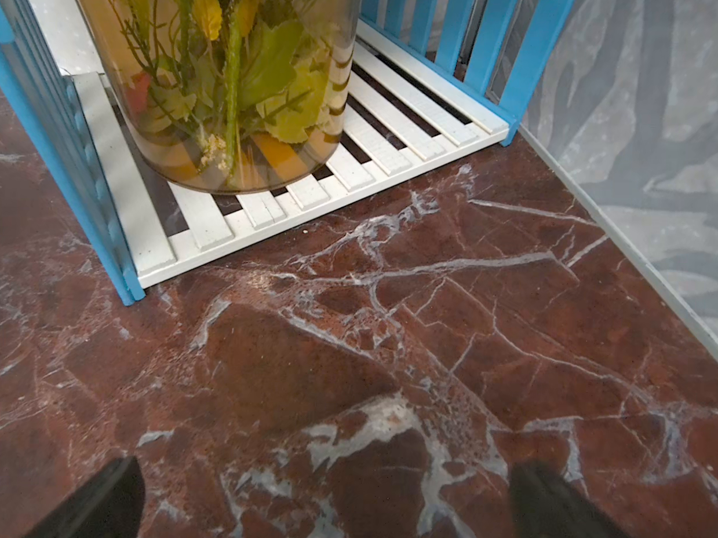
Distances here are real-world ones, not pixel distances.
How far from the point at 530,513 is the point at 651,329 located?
0.18 m

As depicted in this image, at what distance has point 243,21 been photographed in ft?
0.53

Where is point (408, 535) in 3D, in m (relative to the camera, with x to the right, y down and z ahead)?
(0.018, 0.096, 0.157)

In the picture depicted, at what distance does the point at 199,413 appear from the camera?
0.17m

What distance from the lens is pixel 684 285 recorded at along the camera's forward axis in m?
0.27

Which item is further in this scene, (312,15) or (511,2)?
(511,2)

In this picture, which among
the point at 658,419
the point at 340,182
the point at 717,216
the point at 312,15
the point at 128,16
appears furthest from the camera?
the point at 717,216

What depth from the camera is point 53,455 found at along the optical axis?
155mm

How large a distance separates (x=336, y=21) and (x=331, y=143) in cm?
7.5

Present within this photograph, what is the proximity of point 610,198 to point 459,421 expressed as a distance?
0.808 feet

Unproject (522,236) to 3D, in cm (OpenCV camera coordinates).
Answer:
(10.4, -2.0, 26.1)

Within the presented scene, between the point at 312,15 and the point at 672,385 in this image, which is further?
the point at 672,385

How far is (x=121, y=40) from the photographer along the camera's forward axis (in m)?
0.16

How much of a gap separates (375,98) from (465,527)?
0.869 feet

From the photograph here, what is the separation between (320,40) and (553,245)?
183 mm

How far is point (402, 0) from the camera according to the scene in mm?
342

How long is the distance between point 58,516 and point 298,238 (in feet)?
0.59

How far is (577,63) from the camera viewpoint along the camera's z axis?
346mm

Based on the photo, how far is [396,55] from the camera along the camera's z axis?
34.3 centimetres

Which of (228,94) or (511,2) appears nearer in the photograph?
(228,94)

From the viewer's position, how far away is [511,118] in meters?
0.30

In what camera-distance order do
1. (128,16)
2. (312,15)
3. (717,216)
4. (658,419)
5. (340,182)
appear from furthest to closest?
(717,216) → (340,182) → (658,419) → (312,15) → (128,16)

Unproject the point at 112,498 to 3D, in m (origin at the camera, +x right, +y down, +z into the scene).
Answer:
(-0.051, 0.044, 0.078)
